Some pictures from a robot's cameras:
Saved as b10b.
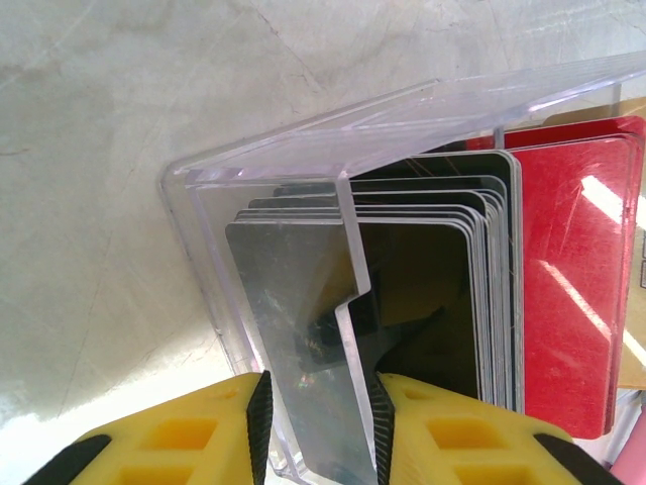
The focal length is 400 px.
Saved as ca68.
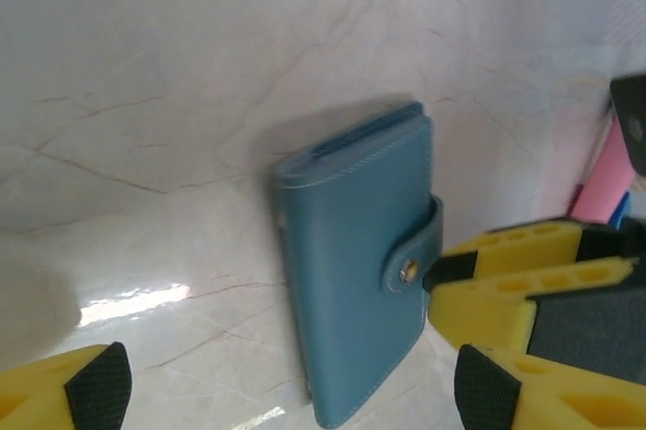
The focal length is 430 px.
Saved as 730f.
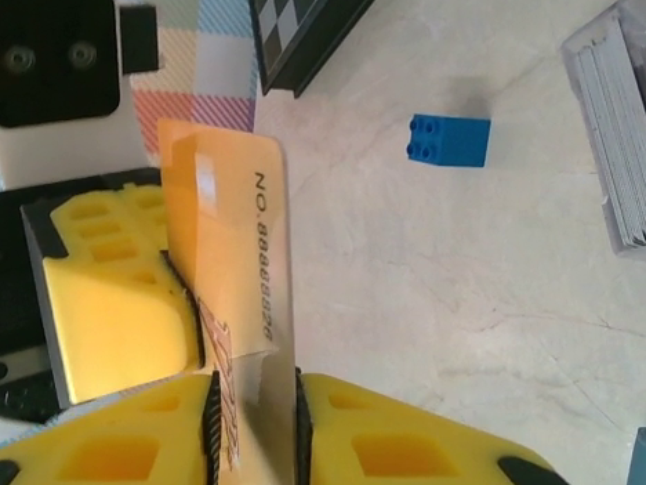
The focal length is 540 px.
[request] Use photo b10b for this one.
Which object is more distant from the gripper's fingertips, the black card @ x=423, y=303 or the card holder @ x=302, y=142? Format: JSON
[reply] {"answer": "card holder"}
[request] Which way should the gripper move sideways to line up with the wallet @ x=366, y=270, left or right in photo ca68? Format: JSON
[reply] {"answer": "right"}
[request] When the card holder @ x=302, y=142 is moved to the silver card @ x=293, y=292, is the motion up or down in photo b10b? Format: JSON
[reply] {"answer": "down"}
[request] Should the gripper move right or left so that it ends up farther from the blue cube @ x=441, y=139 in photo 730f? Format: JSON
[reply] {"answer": "left"}
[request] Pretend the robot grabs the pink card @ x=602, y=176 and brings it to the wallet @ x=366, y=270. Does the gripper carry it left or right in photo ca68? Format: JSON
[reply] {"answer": "left"}
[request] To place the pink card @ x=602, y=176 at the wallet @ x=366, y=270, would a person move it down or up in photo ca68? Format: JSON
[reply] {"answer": "down"}
